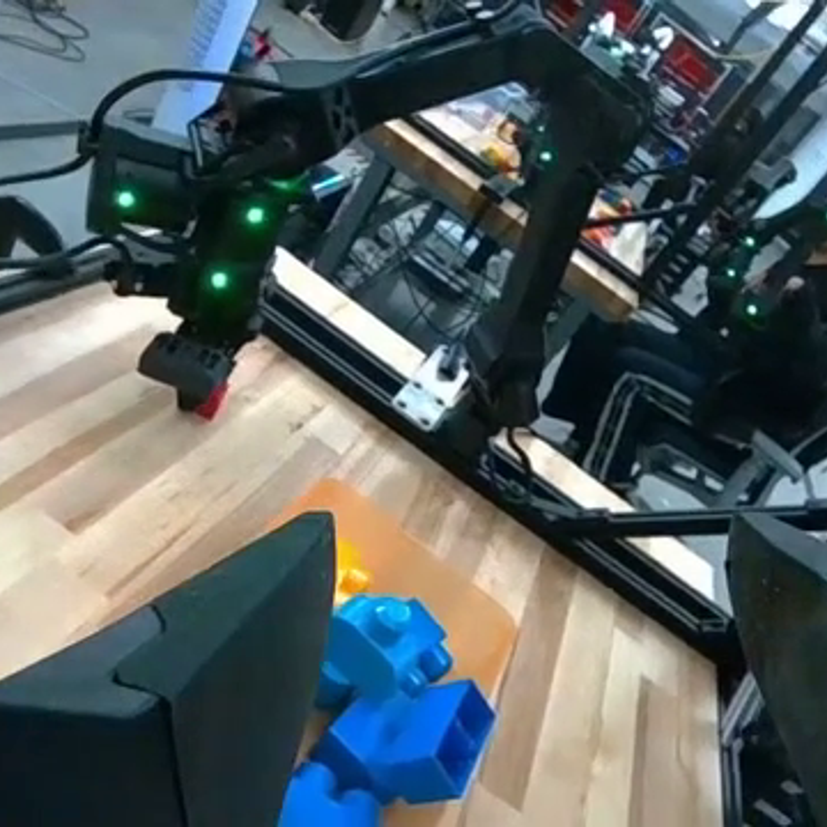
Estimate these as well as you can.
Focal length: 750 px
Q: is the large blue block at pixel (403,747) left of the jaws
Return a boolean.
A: true
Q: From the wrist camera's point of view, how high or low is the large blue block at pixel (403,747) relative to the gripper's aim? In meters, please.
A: 0.270 metres down
